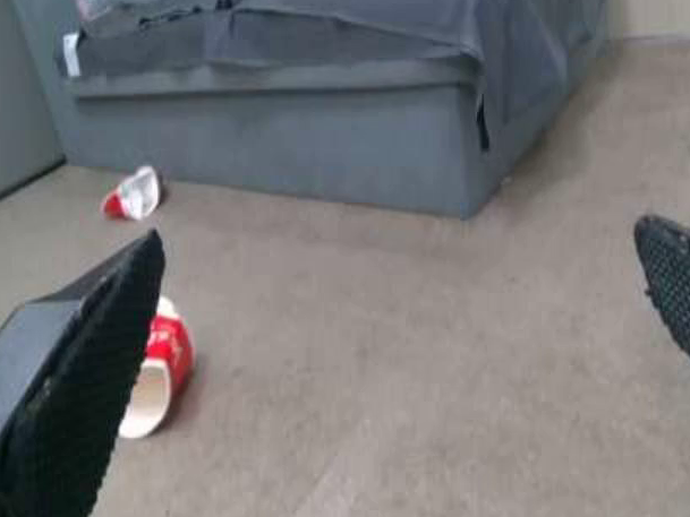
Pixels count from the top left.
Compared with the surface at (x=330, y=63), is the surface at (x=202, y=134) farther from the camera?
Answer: Yes.
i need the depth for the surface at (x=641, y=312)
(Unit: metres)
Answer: 0.617 meters.
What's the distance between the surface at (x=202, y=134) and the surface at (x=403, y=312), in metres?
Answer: 0.670 meters.
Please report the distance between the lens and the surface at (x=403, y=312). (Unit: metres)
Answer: 0.719 meters.
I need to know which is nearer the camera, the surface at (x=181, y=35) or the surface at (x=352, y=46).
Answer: The surface at (x=352, y=46).
